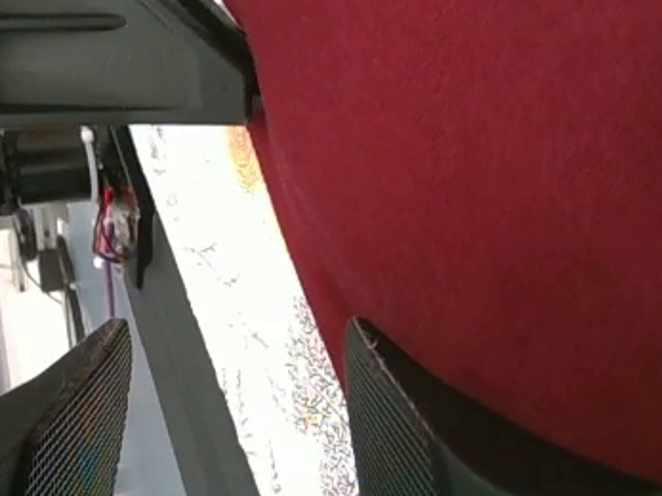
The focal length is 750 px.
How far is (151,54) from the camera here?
167mm

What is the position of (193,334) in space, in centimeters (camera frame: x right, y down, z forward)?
(-6.4, 4.0, 34.3)

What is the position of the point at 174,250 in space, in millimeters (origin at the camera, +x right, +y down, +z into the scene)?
(-74, 1, 350)

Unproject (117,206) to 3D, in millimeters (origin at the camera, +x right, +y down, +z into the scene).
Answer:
(-131, -25, 448)

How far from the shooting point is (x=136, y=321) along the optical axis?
0.482m

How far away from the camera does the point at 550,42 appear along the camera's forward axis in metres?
0.100

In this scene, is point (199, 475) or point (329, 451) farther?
point (199, 475)

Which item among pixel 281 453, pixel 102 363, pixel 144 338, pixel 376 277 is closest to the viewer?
pixel 102 363

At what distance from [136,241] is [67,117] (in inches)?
10.12

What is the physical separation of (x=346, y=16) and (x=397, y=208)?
35mm

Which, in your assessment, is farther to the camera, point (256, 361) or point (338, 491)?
point (256, 361)

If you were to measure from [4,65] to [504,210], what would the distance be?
12.4 centimetres

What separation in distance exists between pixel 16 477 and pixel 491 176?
7.7cm

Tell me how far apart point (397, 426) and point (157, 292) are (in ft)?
1.060

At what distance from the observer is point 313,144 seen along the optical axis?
152 millimetres

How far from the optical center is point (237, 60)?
168 millimetres

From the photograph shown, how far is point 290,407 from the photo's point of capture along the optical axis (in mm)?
237

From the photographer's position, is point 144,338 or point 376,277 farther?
point 144,338

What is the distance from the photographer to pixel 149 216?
0.410 m

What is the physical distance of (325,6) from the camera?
13.8 cm

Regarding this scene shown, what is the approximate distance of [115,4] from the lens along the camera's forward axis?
163 mm

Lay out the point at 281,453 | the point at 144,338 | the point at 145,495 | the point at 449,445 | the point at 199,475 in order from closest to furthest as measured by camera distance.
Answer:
the point at 449,445 → the point at 281,453 → the point at 199,475 → the point at 144,338 → the point at 145,495

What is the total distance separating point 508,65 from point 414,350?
0.188 feet
